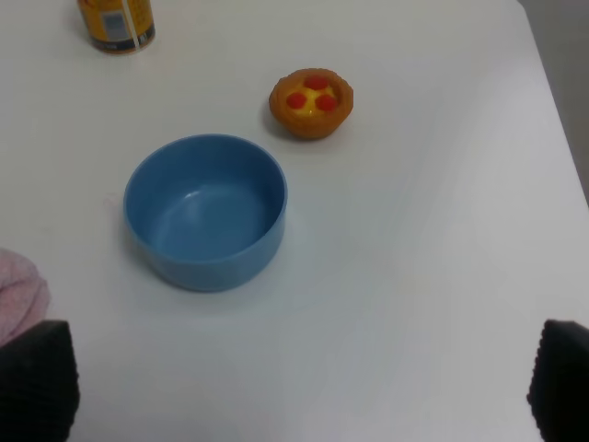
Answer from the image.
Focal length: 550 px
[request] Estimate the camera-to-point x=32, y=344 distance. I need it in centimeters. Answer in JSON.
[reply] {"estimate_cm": 10.1}
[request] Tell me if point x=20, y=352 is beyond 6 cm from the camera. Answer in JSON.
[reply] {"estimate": true}
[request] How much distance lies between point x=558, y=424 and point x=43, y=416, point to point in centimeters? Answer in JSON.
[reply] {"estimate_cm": 10.0}
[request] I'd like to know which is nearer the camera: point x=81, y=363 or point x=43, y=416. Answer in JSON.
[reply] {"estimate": "point x=43, y=416"}
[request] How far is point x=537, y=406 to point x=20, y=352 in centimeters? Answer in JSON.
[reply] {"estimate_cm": 10.4}
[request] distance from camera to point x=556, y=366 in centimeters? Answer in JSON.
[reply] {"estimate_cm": 11.4}
